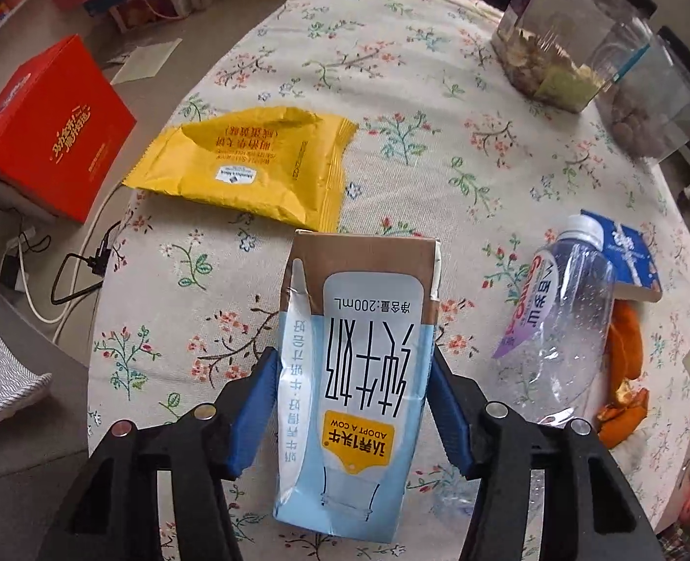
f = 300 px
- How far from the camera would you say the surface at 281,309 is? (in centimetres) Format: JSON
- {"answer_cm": 10.5}
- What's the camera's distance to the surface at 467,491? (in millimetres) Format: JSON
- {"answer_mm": 131}
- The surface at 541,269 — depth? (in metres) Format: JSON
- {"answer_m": 0.124}
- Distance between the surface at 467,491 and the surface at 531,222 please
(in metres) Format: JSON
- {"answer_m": 0.170}
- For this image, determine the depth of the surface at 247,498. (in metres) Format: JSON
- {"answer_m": 0.127}
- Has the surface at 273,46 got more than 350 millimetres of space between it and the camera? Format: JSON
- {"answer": false}
